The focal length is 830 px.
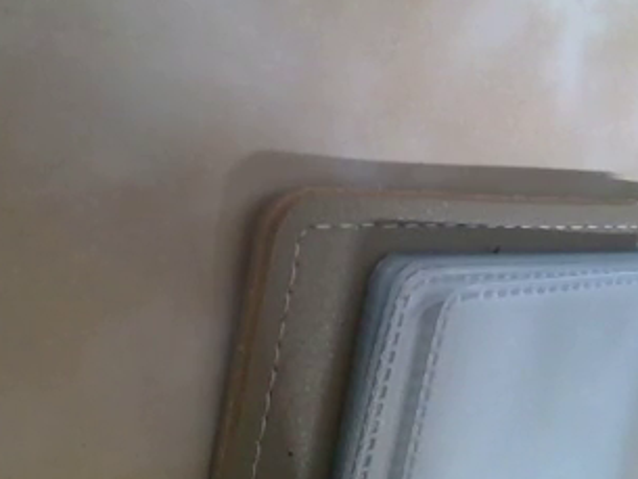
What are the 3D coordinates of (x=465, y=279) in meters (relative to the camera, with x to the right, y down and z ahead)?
(0.016, 0.004, 0.091)

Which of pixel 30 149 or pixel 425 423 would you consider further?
pixel 425 423

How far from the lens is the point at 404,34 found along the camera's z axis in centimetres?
8.9

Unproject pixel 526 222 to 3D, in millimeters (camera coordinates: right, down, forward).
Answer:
(25, -2, 101)

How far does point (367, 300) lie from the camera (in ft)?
0.29

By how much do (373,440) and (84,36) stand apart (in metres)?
0.05

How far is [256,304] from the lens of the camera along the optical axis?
84mm

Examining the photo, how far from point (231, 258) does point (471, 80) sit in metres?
0.04

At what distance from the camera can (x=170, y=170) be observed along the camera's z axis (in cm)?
7.8

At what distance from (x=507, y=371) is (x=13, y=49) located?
0.07m

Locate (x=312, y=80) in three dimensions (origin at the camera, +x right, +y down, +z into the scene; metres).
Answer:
(-0.001, -0.016, 0.084)

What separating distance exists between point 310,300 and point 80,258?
0.079 feet

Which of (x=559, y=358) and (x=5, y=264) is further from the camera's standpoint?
(x=559, y=358)

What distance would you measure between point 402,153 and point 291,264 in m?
0.02

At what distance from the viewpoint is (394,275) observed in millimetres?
86

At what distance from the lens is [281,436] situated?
88mm

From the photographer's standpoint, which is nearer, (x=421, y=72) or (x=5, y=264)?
(x=5, y=264)

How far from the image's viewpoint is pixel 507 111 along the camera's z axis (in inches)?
3.99

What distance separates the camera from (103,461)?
0.08m

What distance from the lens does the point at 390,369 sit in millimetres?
89
